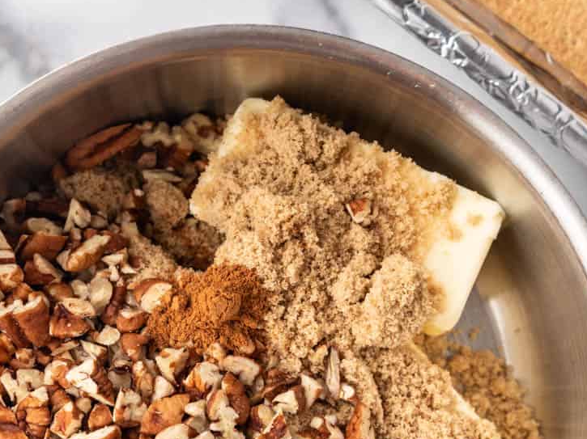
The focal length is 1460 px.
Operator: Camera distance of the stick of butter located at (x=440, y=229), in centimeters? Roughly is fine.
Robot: About 44 cm
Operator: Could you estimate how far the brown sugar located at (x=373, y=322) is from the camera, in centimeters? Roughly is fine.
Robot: About 42 cm
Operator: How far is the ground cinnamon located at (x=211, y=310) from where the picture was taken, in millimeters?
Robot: About 413 mm
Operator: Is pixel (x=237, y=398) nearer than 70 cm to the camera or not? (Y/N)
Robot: Y
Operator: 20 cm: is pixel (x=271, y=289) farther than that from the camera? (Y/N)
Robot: Y
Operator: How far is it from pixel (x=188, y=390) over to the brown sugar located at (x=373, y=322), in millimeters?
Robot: About 58 mm
